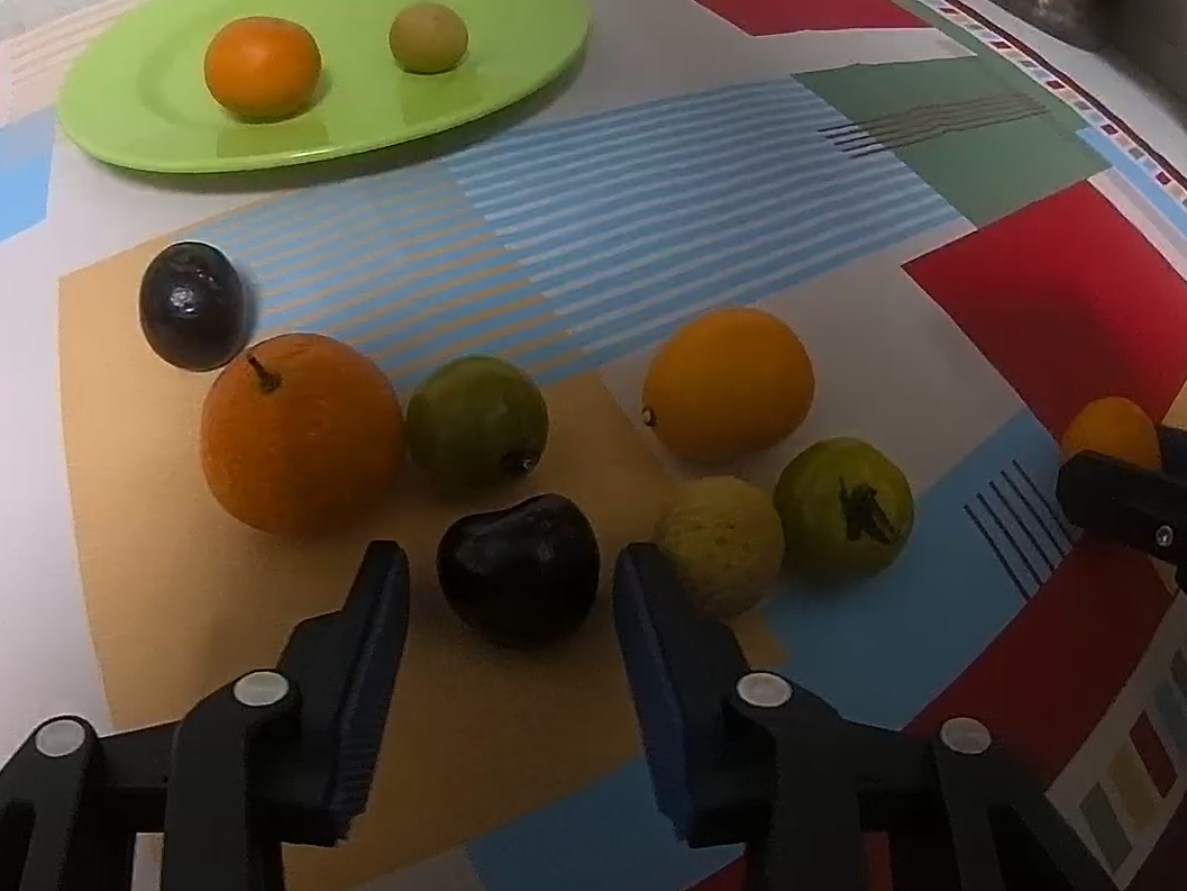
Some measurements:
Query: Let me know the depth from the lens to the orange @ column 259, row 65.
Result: 19.6 cm.
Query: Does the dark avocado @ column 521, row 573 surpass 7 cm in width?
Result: No.
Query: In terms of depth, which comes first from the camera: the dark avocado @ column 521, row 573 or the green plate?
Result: The dark avocado.
